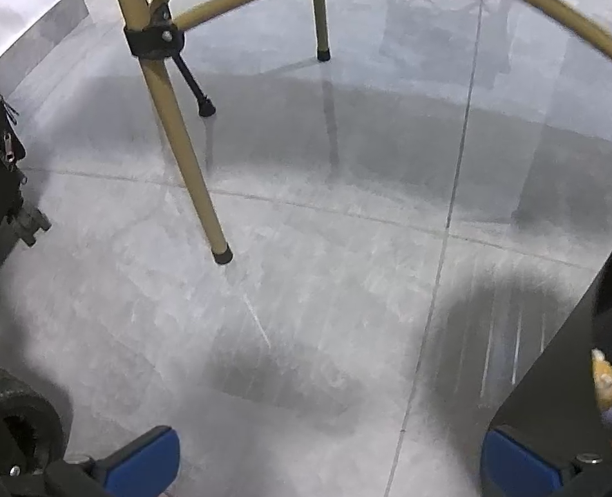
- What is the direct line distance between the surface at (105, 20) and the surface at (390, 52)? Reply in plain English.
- distance from the surface at (105, 20) to the surface at (390, 52) is roughly 73.3 cm
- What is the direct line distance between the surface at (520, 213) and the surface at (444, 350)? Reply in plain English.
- distance from the surface at (520, 213) to the surface at (444, 350) is roughly 22.2 cm
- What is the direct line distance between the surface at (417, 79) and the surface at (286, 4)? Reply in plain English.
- distance from the surface at (417, 79) to the surface at (286, 4) is roughly 38.3 cm
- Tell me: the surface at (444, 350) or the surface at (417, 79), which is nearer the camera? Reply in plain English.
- In this photo, of the surface at (444, 350) and the surface at (417, 79), the one closer to the camera is the surface at (444, 350).
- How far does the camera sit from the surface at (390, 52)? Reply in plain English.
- The z-distance from the camera to the surface at (390, 52) is 79.5 cm.
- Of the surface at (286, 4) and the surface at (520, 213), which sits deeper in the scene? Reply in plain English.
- Of the surface at (286, 4) and the surface at (520, 213), the more distant from the viewpoint is the surface at (286, 4).
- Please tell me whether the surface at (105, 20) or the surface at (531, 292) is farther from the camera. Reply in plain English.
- In terms of distance to the camera, between the surface at (105, 20) and the surface at (531, 292) the larger belongs to the surface at (105, 20).
